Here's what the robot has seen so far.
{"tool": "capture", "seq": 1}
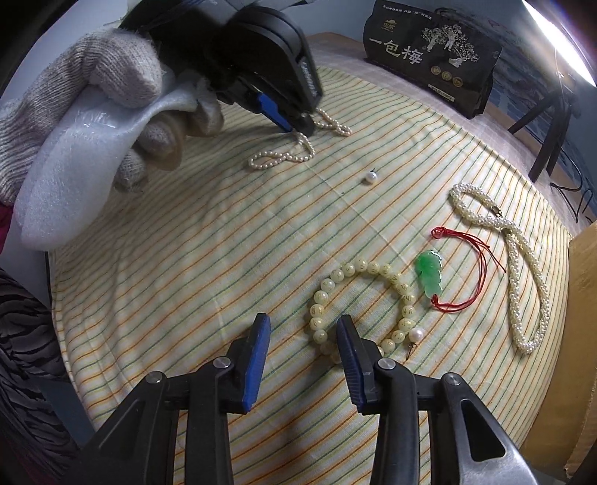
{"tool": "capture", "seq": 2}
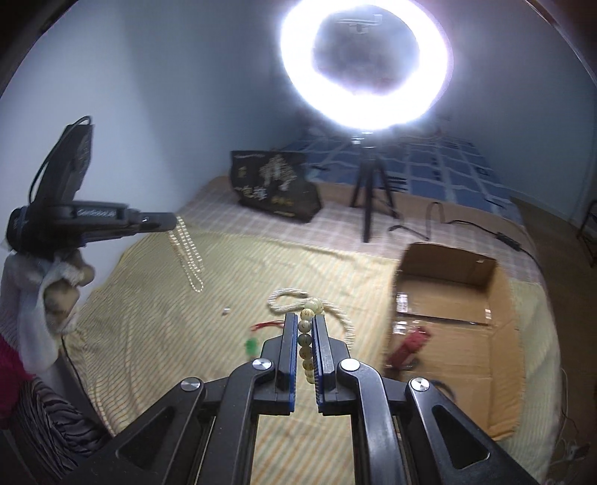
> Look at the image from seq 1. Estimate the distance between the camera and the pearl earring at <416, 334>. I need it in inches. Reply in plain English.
Seen from the camera, the pearl earring at <416, 334> lies at a depth of 4.4 in.
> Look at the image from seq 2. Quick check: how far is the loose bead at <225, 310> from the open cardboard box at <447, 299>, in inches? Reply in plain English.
A straight line from the loose bead at <225, 310> to the open cardboard box at <447, 299> would be 13.6 in long.
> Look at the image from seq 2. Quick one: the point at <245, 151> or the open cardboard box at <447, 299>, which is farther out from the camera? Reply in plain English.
Seen from the camera, of the open cardboard box at <447, 299> and the point at <245, 151> the further one is the point at <245, 151>.
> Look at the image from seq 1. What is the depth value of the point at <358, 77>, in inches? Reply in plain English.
The depth of the point at <358, 77> is 9.8 in.
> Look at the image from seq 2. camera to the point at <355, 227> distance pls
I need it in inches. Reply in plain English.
From the look of it, the point at <355, 227> is 18.1 in from the camera.
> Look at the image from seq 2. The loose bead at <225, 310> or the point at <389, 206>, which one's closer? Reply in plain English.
In the comparison between the point at <389, 206> and the loose bead at <225, 310>, the closer to the camera is the loose bead at <225, 310>.
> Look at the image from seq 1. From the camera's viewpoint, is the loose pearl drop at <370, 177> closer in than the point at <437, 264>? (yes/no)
no
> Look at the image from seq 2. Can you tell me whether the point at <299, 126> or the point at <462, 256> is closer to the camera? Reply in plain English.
Of the point at <462, 256> and the point at <299, 126>, the one nearer the lens is the point at <462, 256>.
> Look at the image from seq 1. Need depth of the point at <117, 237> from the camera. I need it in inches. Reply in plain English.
Measured from the camera, the point at <117, 237> is 6.0 in away.
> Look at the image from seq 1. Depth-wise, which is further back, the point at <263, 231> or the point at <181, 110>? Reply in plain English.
Comparing how far the point at <263, 231> and the point at <181, 110> are from the camera, the farther is the point at <263, 231>.
